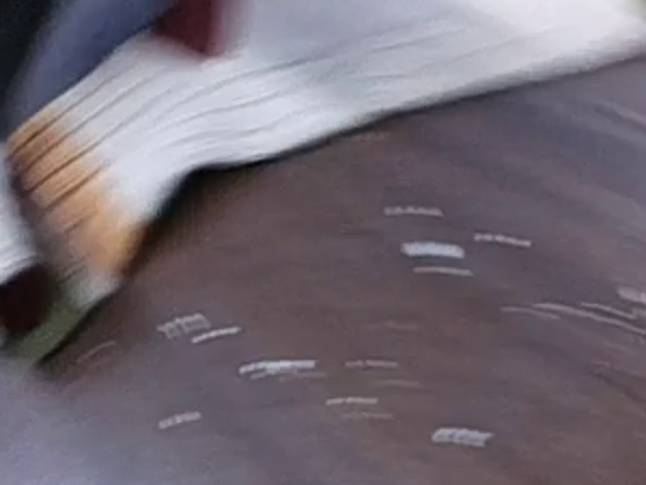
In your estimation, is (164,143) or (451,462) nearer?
(451,462)

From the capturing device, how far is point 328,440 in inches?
5.78

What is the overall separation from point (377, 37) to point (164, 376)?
0.374 feet

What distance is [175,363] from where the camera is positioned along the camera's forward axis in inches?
6.50

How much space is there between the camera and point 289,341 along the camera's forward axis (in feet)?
0.530

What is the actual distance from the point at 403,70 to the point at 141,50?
0.276 feet

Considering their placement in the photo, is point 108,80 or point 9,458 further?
point 108,80

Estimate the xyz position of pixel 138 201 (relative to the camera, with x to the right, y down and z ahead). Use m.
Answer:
(-0.048, -0.010, 0.187)

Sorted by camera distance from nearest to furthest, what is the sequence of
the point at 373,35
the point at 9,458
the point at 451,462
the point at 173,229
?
1. the point at 451,462
2. the point at 9,458
3. the point at 173,229
4. the point at 373,35

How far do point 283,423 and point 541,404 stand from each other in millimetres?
54

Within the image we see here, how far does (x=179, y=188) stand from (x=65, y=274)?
0.038 meters

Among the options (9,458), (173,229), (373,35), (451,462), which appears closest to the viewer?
(451,462)

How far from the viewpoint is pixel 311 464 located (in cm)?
14.5

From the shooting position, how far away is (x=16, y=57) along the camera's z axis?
18.0cm

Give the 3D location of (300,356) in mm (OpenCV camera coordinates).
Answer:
(-5, 25, 159)

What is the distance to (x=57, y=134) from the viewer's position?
0.209 m

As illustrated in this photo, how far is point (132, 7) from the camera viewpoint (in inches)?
9.04

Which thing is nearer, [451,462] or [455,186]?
[451,462]

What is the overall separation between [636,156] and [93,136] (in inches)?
5.86

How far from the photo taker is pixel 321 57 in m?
0.209

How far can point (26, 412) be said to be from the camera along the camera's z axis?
16.7cm

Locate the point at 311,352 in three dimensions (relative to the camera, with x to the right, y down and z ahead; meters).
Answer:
(-0.003, 0.024, 0.159)

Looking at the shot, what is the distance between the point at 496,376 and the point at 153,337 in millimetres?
80
